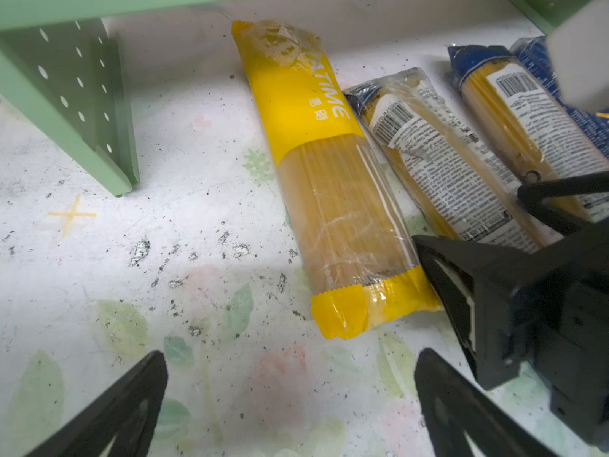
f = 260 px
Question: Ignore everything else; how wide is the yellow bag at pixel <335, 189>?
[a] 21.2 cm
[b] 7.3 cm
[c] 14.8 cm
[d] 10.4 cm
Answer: b

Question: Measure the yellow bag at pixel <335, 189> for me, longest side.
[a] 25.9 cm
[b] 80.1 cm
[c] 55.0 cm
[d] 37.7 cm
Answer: a

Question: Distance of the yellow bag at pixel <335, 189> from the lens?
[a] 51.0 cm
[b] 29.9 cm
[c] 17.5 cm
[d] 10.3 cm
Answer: c

